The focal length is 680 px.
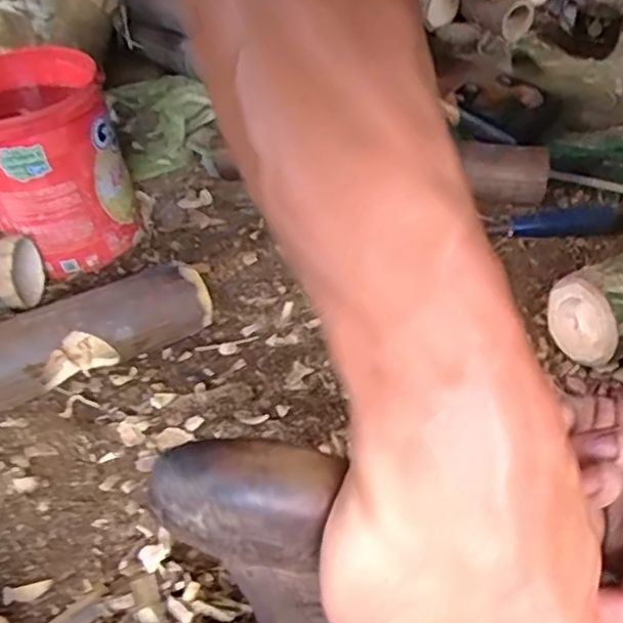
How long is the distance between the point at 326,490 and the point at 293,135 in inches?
4.16

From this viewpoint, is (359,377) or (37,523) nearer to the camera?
(359,377)

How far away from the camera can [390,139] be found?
19.0 centimetres

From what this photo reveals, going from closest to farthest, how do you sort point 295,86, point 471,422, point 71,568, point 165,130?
point 471,422 < point 295,86 < point 71,568 < point 165,130

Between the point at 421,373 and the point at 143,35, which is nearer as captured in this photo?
the point at 421,373

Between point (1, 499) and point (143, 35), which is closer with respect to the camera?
point (1, 499)

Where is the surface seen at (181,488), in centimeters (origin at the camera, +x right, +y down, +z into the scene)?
(-3.9, 5.3, 20.2)

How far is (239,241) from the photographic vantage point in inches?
26.64

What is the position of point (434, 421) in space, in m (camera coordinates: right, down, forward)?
(0.032, 0.029, 0.173)

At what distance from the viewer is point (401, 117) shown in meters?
0.192

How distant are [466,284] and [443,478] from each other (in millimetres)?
52

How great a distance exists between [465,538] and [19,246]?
509mm

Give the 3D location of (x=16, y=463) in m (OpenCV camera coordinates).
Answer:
(-0.210, 0.109, 0.484)

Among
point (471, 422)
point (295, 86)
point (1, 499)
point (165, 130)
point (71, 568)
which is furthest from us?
point (165, 130)

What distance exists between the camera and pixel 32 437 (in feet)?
1.657

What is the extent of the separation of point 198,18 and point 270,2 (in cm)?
3.0

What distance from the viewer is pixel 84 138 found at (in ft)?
1.901

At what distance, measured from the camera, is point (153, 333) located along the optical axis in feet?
1.736

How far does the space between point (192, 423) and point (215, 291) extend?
6.41 inches

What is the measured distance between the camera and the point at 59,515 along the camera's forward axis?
44.9 cm

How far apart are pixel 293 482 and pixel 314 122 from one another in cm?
10.6

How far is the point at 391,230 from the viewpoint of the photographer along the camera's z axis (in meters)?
0.183

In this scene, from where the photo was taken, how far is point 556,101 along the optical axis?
825mm
